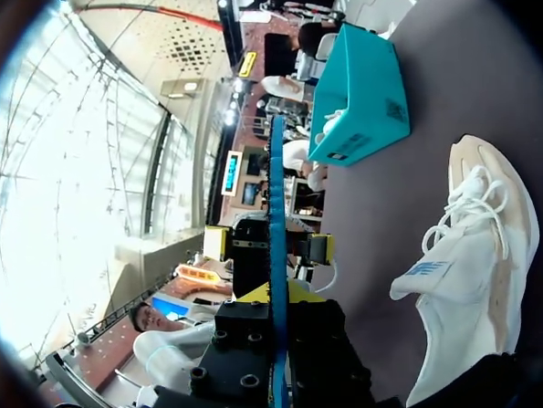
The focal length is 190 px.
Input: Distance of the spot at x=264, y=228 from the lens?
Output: 0.237 m
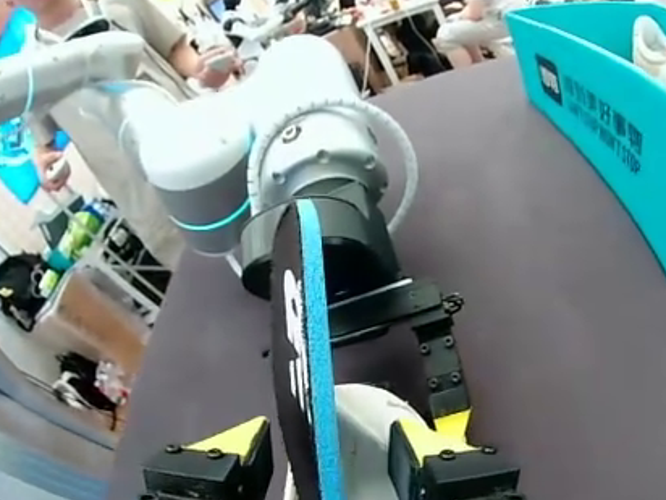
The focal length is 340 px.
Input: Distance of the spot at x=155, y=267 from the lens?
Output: 1.962 m
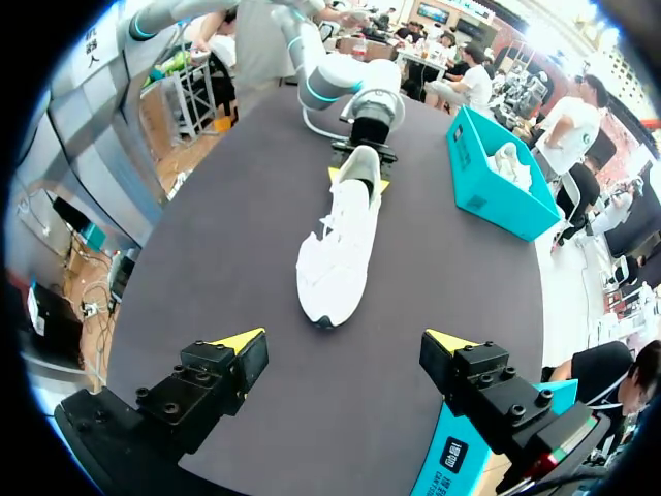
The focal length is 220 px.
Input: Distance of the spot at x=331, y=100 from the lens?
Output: 0.443 m
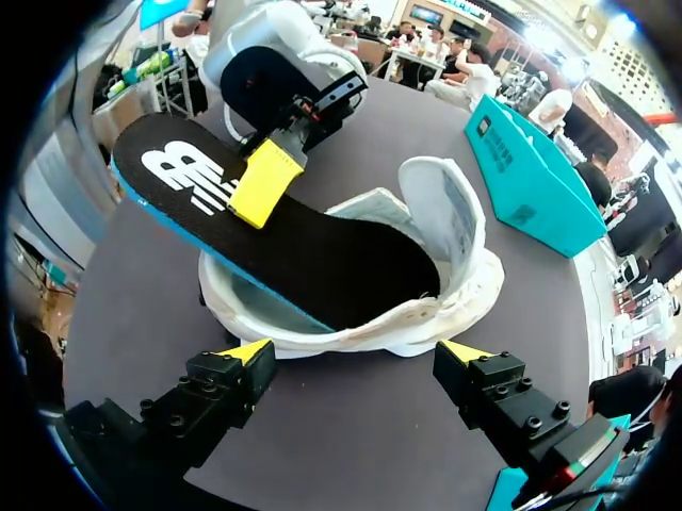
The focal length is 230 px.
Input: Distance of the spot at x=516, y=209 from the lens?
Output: 0.309 m
